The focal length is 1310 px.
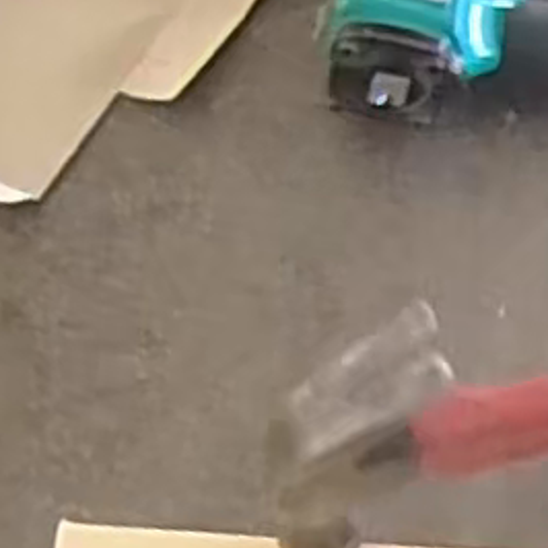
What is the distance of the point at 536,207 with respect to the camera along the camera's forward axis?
1.849 feet

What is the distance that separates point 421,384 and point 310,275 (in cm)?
18.8

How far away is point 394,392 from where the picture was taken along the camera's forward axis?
37.3cm

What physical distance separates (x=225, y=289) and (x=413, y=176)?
97 millimetres

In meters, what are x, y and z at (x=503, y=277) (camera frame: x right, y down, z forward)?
(0.097, 0.001, 0.549)

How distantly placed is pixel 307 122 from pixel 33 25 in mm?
132

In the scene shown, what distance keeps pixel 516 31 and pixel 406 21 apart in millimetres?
60

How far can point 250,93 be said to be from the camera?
1.958ft

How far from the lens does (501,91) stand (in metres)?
0.581

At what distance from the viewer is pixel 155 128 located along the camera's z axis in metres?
0.587

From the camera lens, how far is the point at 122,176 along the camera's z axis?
1.892ft

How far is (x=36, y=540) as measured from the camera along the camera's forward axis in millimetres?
502

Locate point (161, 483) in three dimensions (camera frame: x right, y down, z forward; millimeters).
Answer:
(-43, 80, 513)

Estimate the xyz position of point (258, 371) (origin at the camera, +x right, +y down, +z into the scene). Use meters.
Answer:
(-0.006, 0.039, 0.532)

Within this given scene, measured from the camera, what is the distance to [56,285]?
55.3 centimetres

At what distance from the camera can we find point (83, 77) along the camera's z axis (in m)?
0.594
